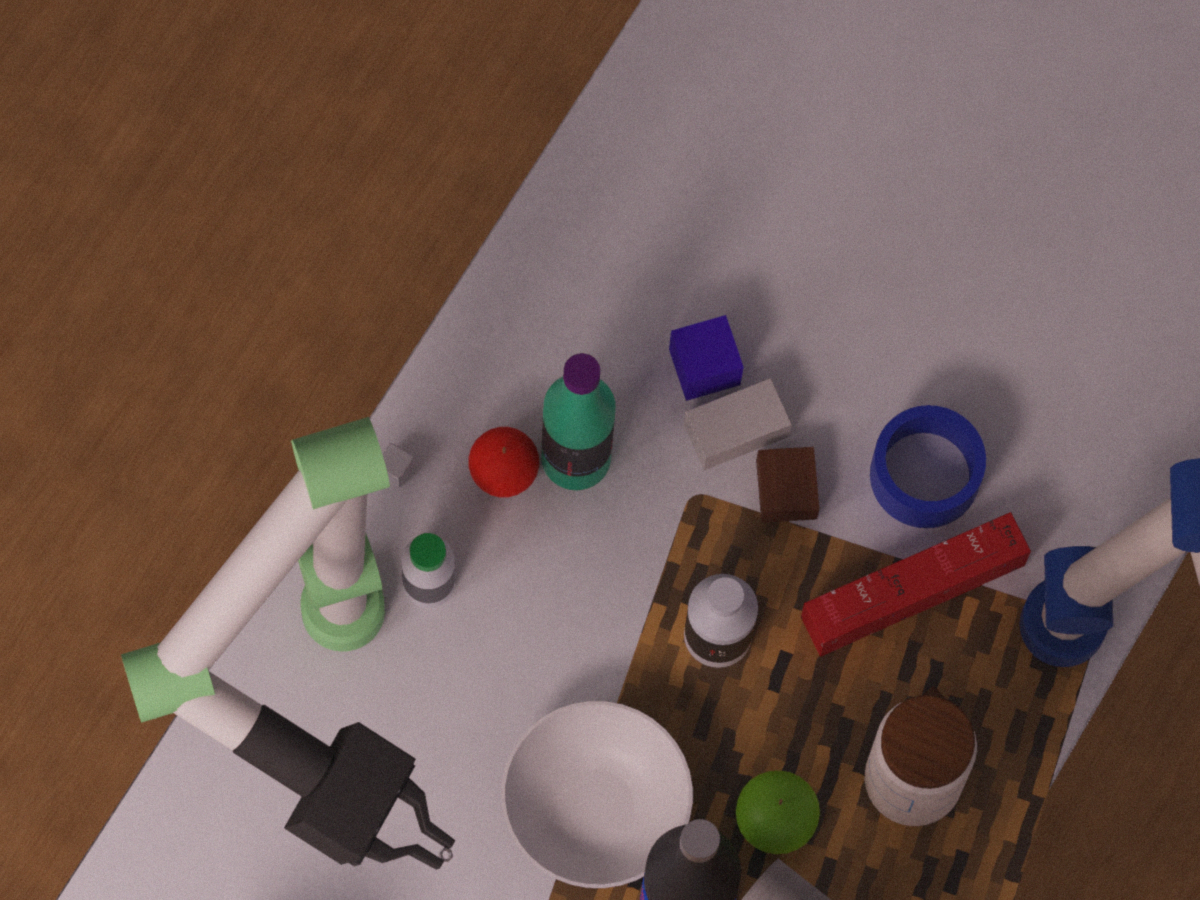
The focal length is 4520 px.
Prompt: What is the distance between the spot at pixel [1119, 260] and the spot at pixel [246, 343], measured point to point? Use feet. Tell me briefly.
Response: About 3.9 ft.

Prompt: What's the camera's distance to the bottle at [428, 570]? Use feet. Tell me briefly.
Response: Somewhere near 12.3 ft.

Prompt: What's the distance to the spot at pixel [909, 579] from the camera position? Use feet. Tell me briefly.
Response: Estimated at 12.4 ft.

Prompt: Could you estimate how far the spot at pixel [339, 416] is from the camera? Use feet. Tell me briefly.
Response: The spot at pixel [339, 416] sits about 15.6 ft away.

